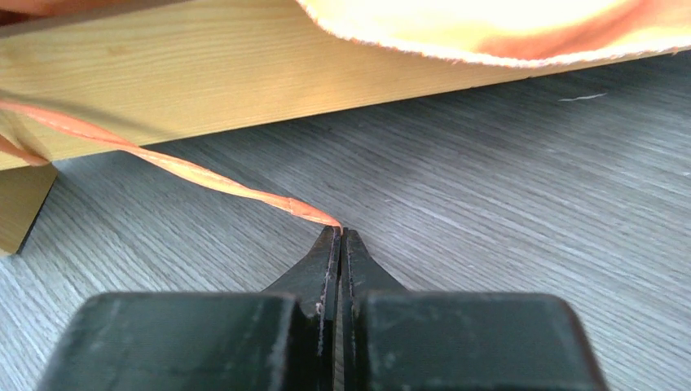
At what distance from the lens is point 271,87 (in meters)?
0.128

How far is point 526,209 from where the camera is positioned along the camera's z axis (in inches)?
6.54

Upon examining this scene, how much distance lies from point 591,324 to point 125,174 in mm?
252

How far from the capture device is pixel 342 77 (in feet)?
0.415

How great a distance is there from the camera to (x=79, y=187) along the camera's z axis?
0.698 feet

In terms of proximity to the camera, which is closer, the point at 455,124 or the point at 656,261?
the point at 656,261

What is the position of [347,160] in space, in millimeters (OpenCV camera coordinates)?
(0, -20, 197)

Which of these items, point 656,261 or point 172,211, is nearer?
point 656,261

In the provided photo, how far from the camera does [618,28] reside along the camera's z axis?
0.087 meters

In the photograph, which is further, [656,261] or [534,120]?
[534,120]

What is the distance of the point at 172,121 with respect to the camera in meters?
0.137

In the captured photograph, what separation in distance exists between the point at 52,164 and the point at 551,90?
12.09 inches

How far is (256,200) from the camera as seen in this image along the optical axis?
0.190m

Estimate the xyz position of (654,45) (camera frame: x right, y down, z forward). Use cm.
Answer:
(8.0, -4.0, 9.1)

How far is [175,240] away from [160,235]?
0.010 meters

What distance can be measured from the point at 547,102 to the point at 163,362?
227mm

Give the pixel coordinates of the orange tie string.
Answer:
(204, 175)

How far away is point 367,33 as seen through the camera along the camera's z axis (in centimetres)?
9.3
